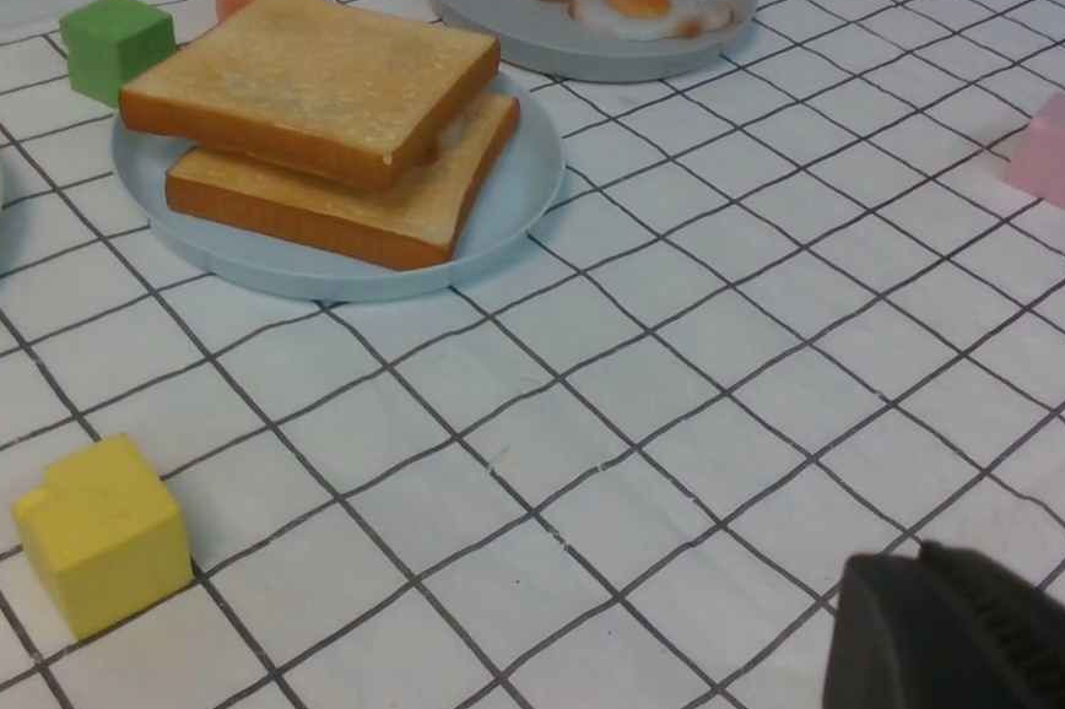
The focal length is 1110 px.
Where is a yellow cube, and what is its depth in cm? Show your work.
Position in the image: (102, 530)
Edge pixels: (64, 457), (142, 609)
Size in pixels = sqrt((142 - 64)^2 + (609 - 457)^2) = 171 px
Physical size: about 4.8 cm
Depth = focal length * physical size / size in pixels = 1110 * 4.8 / 171 = 31.2 cm
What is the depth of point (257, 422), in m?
0.37
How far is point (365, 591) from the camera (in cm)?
32.7
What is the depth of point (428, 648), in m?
0.32
